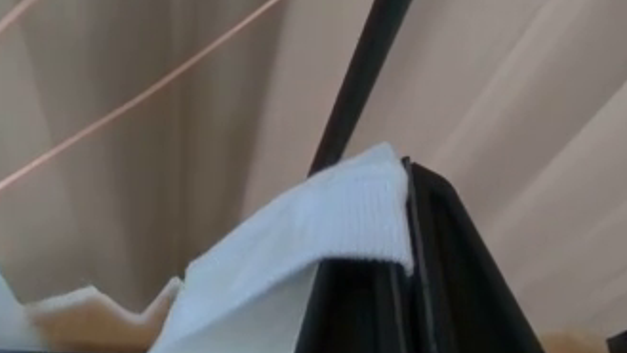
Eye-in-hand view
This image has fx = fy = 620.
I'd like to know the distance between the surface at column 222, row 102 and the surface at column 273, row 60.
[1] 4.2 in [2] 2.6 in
1
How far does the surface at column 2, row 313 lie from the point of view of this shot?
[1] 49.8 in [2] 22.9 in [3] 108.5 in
1
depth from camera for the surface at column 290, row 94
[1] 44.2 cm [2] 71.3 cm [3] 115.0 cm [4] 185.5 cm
2
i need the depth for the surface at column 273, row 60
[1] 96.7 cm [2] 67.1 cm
2
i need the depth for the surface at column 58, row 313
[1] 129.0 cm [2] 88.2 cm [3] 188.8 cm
1
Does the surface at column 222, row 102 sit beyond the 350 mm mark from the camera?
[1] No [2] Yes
2
